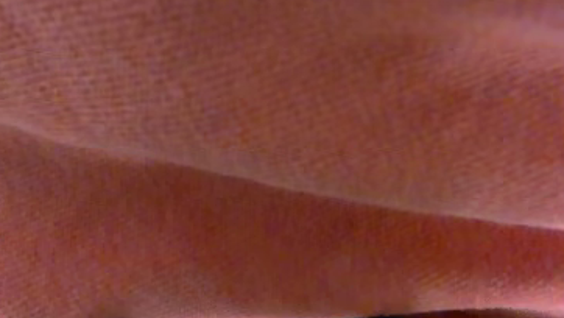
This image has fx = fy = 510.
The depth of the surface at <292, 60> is 56 millimetres.
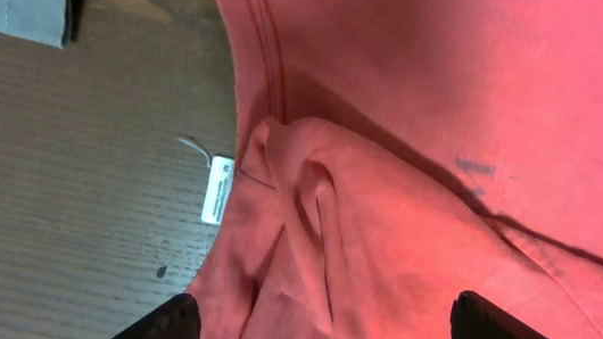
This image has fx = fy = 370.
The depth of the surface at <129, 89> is 168 millimetres.
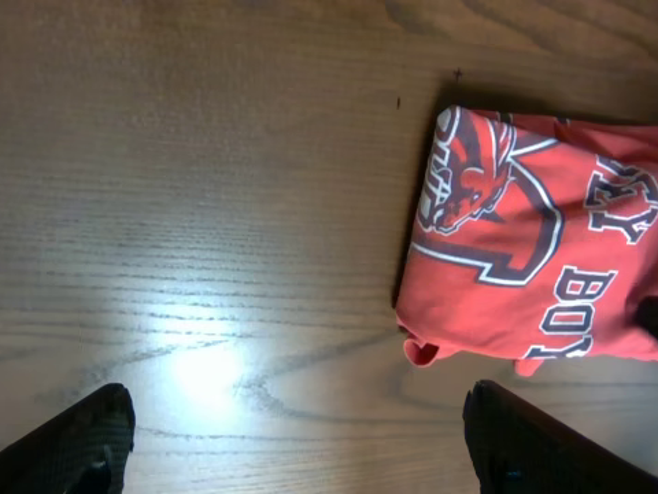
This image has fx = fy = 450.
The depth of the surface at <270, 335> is 273 millimetres.
